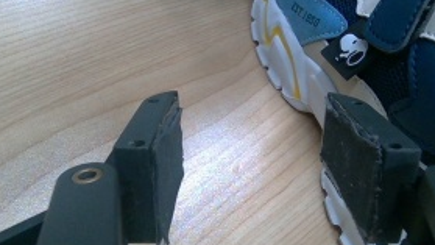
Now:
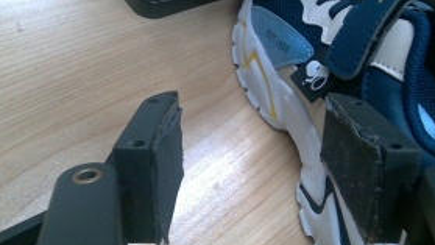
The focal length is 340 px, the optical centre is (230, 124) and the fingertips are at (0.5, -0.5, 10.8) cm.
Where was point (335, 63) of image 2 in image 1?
[377, 35]
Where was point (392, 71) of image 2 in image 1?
out of view
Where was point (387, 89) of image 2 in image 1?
out of view
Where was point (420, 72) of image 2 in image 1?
out of view
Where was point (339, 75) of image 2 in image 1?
[381, 48]
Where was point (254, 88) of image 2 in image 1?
[277, 66]
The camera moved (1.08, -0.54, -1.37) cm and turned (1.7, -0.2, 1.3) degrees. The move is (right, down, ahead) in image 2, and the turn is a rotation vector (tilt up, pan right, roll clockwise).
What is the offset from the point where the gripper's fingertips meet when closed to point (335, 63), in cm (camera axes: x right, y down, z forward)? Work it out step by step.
Same point in image 1: (377, 35)
Lens distortion: small
Without the rotation = (377, 35) rotated by (-1.7, 0.2, -1.3) degrees = (375, 42)
Disparity in x = 375 - 335 = 40 px
Pixels from centre = 375 - 230 = 145 px
Depth = (focal length * move right - pixels from centre * move ahead) / disparity = (340 * 1.08 - 145 * (-1.37)) / 40 = (367.2 - (-198.65)) / 40 = 565.85 / 40 = 14.1 cm
Right of the camera = (x - centre x) * depth / focal length = (335 - 230) * 14.1 / 340 = 4.4 cm
Down from the camera = (y - centre y) * depth / focal length = (63 - 124) * 14.1 / 340 = -2.5 cm
From the fingertips = (right, down, depth) - fingertips = (4.4, -2.5, 14.1) - (0.5, -0.5, 10.8) = (3.9, -2.0, 3.3) cm
If I closed now, would that point be between the fingertips? no
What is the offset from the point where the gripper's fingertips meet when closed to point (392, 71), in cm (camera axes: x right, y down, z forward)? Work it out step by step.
Same point in image 1: out of view, so can't triangulate
Depth by eye ~ 12.3 cm
Right of the camera = (x - centre x) * depth / focal length = (392 - 230) * 12.3 / 340 = 5.9 cm
Down from the camera = (y - centre y) * depth / focal length = (71 - 124) * 12.3 / 340 = -1.9 cm
From the fingertips = (right, down, depth) - fingertips = (5.9, -1.9, 12.3) - (0.5, -0.5, 10.8) = (5.4, -1.4, 1.5) cm
If I closed now, would that point be between the fingertips? no
